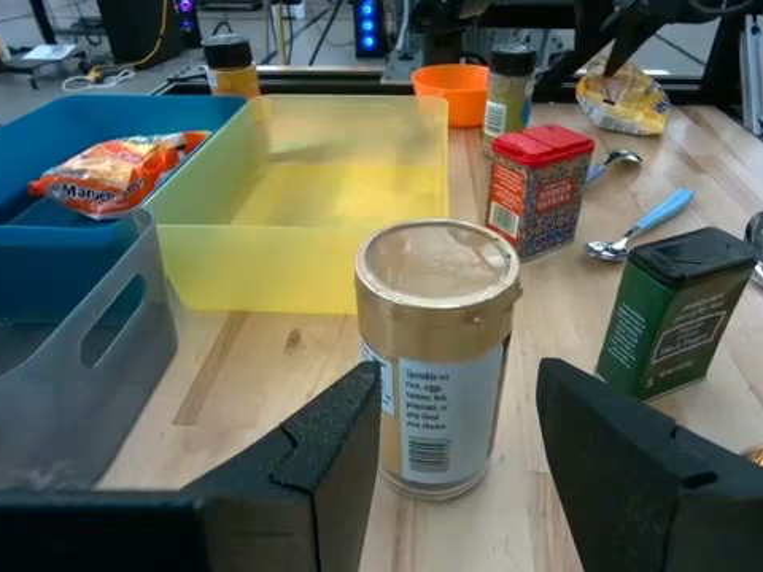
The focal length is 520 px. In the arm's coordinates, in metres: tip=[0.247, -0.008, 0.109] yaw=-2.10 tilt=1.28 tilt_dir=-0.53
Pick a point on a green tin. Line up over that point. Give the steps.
Green tin: at (685, 270)
Where the gripper would land: below the image
Error right in the image ≈ 0.110 m
Error up in the image ≈ 0.112 m
Image right, in the arm's axes = (cos(yaw), sin(yaw)) = (cos(-2.10), sin(-2.10)) = (-0.505, -0.863)
Image up, in the arm's axes = (-sin(yaw), cos(yaw)) = (0.863, -0.505)
Move = error right * image right + error up * image up = 0.110 * (-0.505, -0.863) + 0.112 * (0.863, -0.505) = (0.041, -0.151) m
Goal = tip + move = (0.247, -0.008) + (0.041, -0.151) = (0.288, -0.159) m
Length of the move = sqrt(0.041^2 + (-0.151)^2) = 0.156 m
Lined up already (within 0.02 m)? 0.156 >= 0.02, so no
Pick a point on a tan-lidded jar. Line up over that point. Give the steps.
Tan-lidded jar: at (437, 288)
Where the gripper would land: below the image
Error right in the image ≈ -0.003 m
Error up in the image ≈ 0.062 m
Image right, in the arm's axes = (cos(yaw), sin(yaw)) = (cos(-2.10), sin(-2.10)) = (-0.505, -0.863)
Image up, in the arm's axes = (-sin(yaw), cos(yaw)) = (0.863, -0.505)
Move = error right * image right + error up * image up = -0.003 * (-0.505, -0.863) + 0.062 * (0.863, -0.505) = (0.055, -0.029) m
Goal = tip + move = (0.247, -0.008) + (0.055, -0.029) = (0.302, -0.037) m
Length of the move = sqrt(0.055^2 + (-0.029)^2) = 0.062 m
Lined up already (within 0.02 m)? 0.062 >= 0.02, so no
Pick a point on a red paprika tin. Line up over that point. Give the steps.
Red paprika tin: at (541, 153)
Where the gripper would land: below the image
Error right in the image ≈ 0.072 m
Error up in the image ≈ 0.251 m
Image right, in the arm's axes = (cos(yaw), sin(yaw)) = (cos(-2.10), sin(-2.10)) = (-0.505, -0.863)
Image up, in the arm's axes = (-sin(yaw), cos(yaw)) = (0.863, -0.505)
Move = error right * image right + error up * image up = 0.072 * (-0.505, -0.863) + 0.251 * (0.863, -0.505) = (0.180, -0.189) m
Goal = tip + move = (0.247, -0.008) + (0.180, -0.189) = (0.427, -0.197) m
Length of the move = sqrt(0.180^2 + (-0.189)^2) = 0.261 m
Lined up already (within 0.02 m)? 0.261 >= 0.02, so no
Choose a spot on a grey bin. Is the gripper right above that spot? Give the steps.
Grey bin: at (29, 383)
Where the gripper would land: below the image
Error right in the image ≈ -0.151 m
Error up in the image ≈ 0.052 m
Image right, in the arm's axes = (cos(yaw), sin(yaw)) = (cos(-2.10), sin(-2.10)) = (-0.505, -0.863)
Image up, in the arm's axes = (-sin(yaw), cos(yaw)) = (0.863, -0.505)
Move = error right * image right + error up * image up = -0.151 * (-0.505, -0.863) + 0.052 * (0.863, -0.505) = (0.121, 0.104) m
Goal = tip + move = (0.247, -0.008) + (0.121, 0.104) = (0.368, 0.096) m
Length of the move = sqrt(0.121^2 + 0.104^2) = 0.160 m
Lined up (within 0.02 m)? 0.160 >= 0.02, so no
